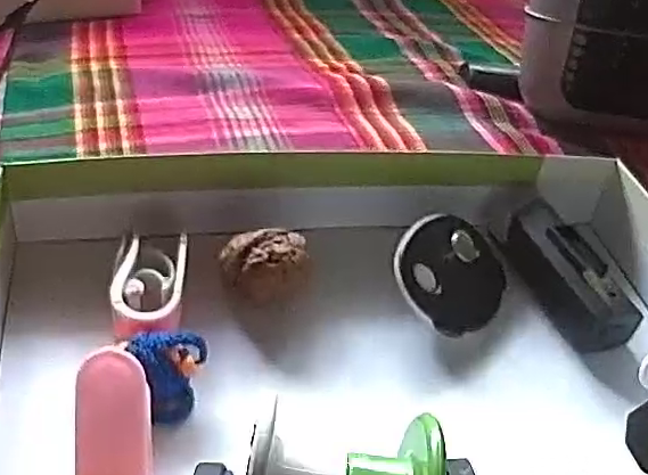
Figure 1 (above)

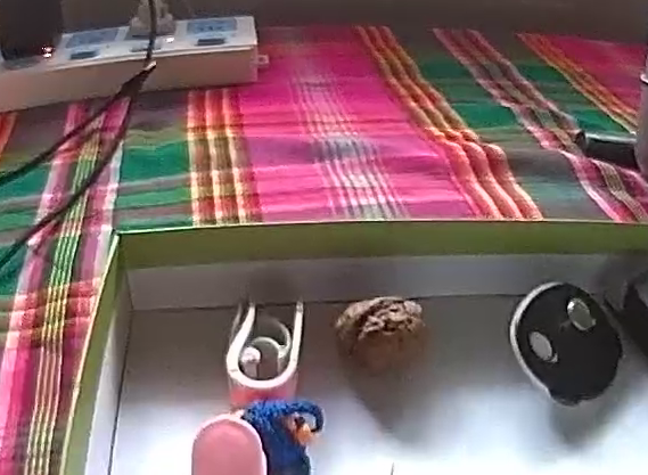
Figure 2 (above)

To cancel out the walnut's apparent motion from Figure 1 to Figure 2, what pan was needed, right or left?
right
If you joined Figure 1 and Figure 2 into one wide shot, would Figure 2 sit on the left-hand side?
yes
